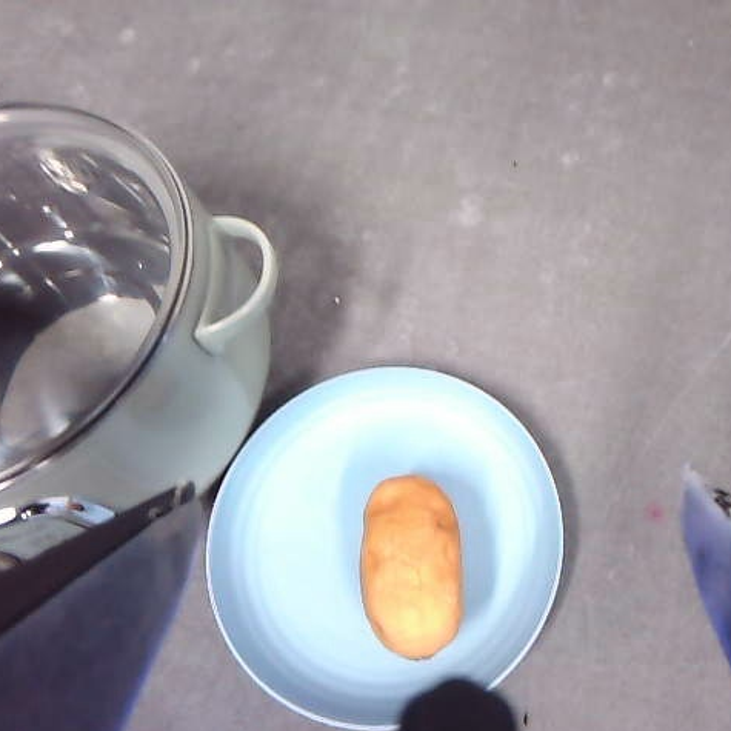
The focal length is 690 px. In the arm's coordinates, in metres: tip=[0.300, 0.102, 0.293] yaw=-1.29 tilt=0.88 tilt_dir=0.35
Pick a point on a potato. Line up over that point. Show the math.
Potato: at (411, 565)
Spot straight below the gripper: (477, 661)
Error right in the picture ~ -0.032 m
Error up in the picture ~ 0.038 m
Picture right, in the arm's axes = (cos(yaw), sin(yaw)) = (cos(-1.29), sin(-1.29)) = (0.277, -0.961)
Picture up, in the arm's axes = (-sin(yaw), cos(yaw)) = (0.961, 0.277)
Move = error right * picture right + error up * picture up = -0.032 * (0.277, -0.961) + 0.038 * (0.961, 0.277) = (0.028, 0.041) m
Target = tip + move = (0.300, 0.102) + (0.028, 0.041) = (0.328, 0.143) m
Length of the move = sqrt(0.028**2 + 0.041**2) = 0.050 m
Lined up already (within 0.02 m)? 0.050 >= 0.02, so no
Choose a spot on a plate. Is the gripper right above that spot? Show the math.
Plate: at (297, 525)
Spot straight below the gripper: (477, 661)
Error right in the picture ~ -0.107 m
Error up in the picture ~ 0.074 m
Picture right, in the arm's axes = (cos(yaw), sin(yaw)) = (cos(-1.29), sin(-1.29)) = (0.277, -0.961)
Picture up, in the arm's axes = (-sin(yaw), cos(yaw)) = (0.961, 0.277)
Move = error right * picture right + error up * picture up = -0.107 * (0.277, -0.961) + 0.074 * (0.961, 0.277) = (0.041, 0.123) m
Target = tip + move = (0.300, 0.102) + (0.041, 0.123) = (0.341, 0.225) m
Length of the move = sqrt(0.041**2 + 0.123**2) = 0.130 m
Lined up (within 0.02 m)? 0.130 >= 0.02, so no
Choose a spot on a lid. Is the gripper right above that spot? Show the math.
Lid: at (50, 277)
Spot straight below the gripper: (477, 661)
Error right in the picture ~ -0.277 m
Error up in the picture ~ 0.228 m
Picture right, in the arm's axes = (cos(yaw), sin(yaw)) = (cos(-1.29), sin(-1.29)) = (0.277, -0.961)
Picture up, in the arm's axes = (-sin(yaw), cos(yaw)) = (0.961, 0.277)
Move = error right * picture right + error up * picture up = -0.277 * (0.277, -0.961) + 0.228 * (0.961, 0.277) = (0.142, 0.329) m
Target = tip + move = (0.300, 0.102) + (0.142, 0.329) = (0.442, 0.431) m
Length of the move = sqrt(0.142**2 + 0.329**2) = 0.358 m
Lined up (within 0.02 m)? 0.358 >= 0.02, so no
